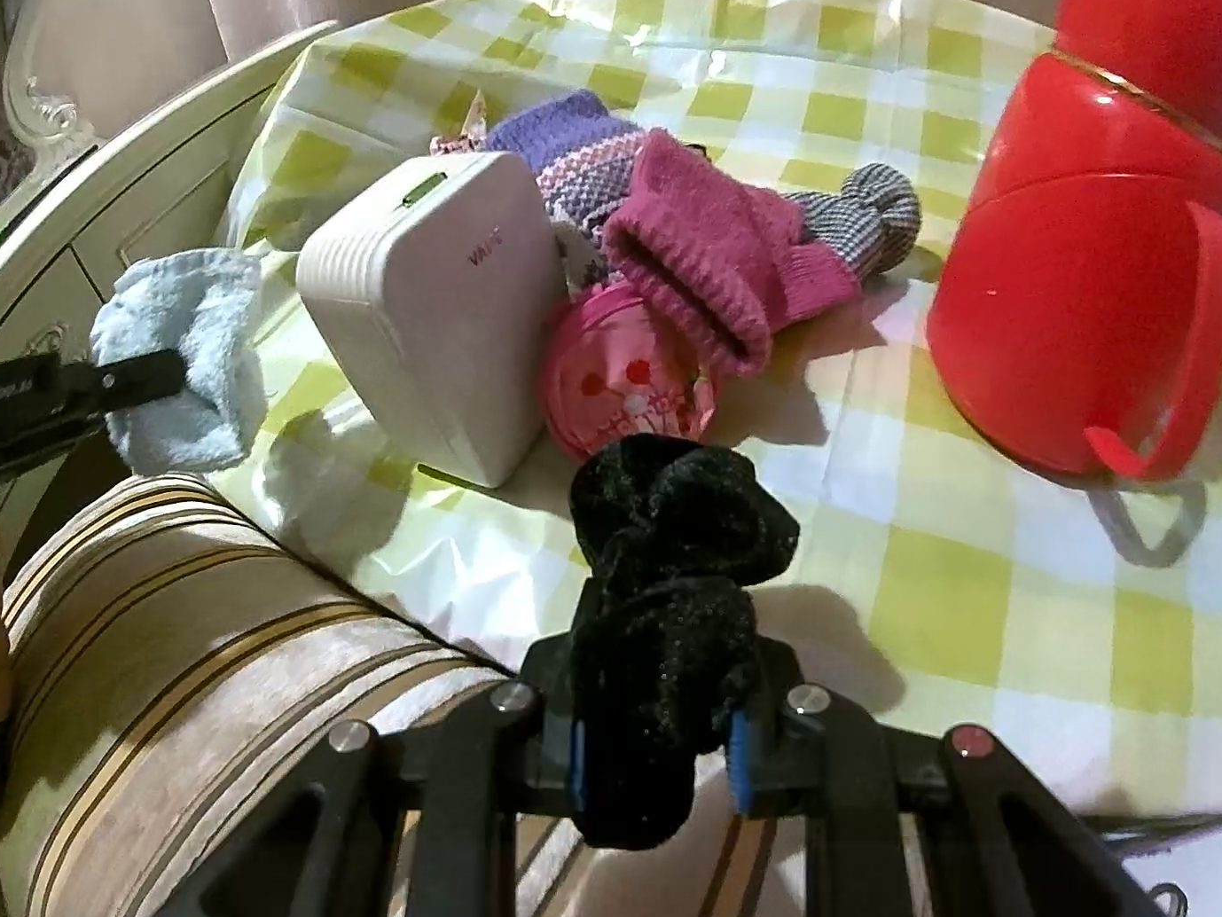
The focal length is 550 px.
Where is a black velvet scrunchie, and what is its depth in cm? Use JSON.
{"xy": [667, 554], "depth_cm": 10.7}
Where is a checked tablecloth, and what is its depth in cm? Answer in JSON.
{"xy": [966, 575], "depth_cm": 18.4}
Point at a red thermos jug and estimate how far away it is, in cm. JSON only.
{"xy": [1100, 227], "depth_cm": 12.8}
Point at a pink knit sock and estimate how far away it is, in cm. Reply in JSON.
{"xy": [708, 255], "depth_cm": 19.1}
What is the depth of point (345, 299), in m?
0.141
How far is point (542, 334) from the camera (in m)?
0.205
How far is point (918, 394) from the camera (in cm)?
23.8
